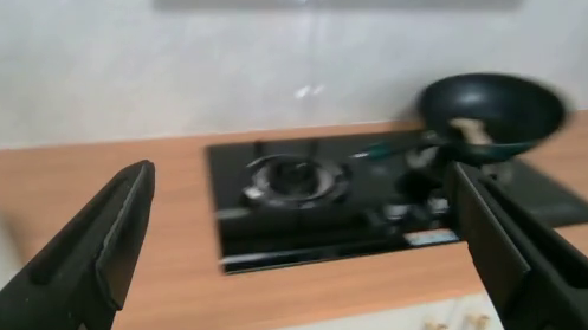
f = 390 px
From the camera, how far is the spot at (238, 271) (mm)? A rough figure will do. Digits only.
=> 581
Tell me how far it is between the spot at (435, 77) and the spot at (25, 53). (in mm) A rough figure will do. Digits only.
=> 999
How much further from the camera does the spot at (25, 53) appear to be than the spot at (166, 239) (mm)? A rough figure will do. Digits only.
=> 156
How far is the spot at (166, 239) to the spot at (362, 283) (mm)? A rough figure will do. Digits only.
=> 325
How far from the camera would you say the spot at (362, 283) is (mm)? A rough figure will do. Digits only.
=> 588
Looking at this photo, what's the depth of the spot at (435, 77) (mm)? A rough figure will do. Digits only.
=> 1083
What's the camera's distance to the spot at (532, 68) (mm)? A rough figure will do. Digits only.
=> 1147
